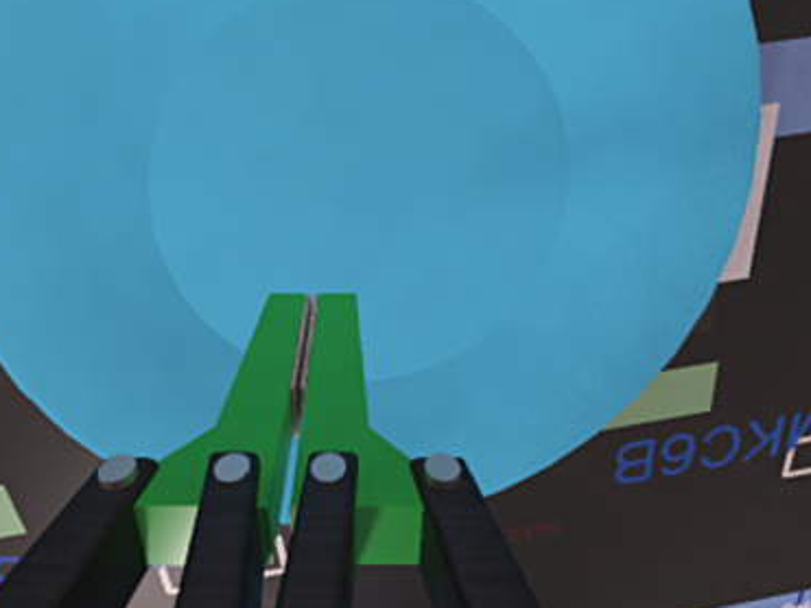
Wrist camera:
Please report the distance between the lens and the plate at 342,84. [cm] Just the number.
15.5
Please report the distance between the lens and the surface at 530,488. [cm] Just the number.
23.0
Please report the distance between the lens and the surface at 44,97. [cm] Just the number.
13.8
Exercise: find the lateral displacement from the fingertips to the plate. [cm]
0.6 right
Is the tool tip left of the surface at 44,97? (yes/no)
No
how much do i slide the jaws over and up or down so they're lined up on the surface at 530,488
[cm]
8.9 right and 13.5 down
